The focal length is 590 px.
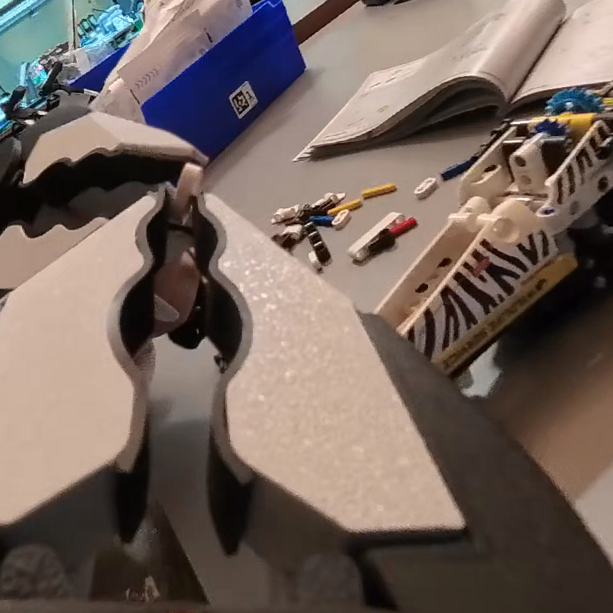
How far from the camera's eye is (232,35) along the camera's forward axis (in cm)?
65.0

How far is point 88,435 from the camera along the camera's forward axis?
0.071 metres

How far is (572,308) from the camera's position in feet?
0.835

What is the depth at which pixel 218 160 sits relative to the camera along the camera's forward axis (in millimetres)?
648

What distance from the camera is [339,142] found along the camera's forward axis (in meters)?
0.478

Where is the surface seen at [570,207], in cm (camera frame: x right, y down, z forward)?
(8.6, -3.6, 22.4)

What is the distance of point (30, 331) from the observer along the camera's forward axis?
0.083 meters

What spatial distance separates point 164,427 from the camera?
0.313 meters

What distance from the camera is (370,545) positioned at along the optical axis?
6.8 cm

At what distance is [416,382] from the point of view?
0.289 feet
